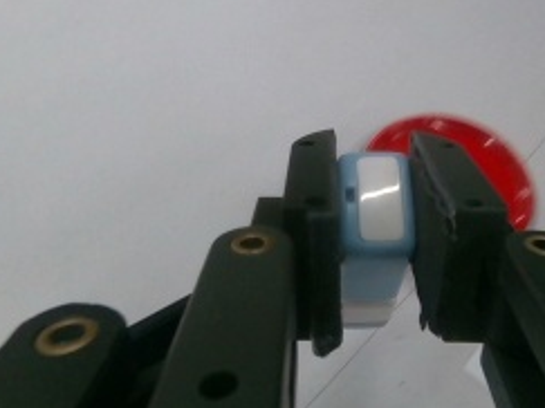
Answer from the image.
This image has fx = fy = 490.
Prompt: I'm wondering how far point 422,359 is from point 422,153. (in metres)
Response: approximately 0.104 metres

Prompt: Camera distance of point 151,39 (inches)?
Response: approximately 10.9 inches

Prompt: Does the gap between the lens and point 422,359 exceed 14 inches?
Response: no

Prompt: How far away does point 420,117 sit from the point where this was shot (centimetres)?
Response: approximately 22.1 centimetres

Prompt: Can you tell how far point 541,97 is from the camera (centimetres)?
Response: approximately 24.8 centimetres

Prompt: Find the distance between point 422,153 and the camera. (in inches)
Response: approximately 4.0 inches

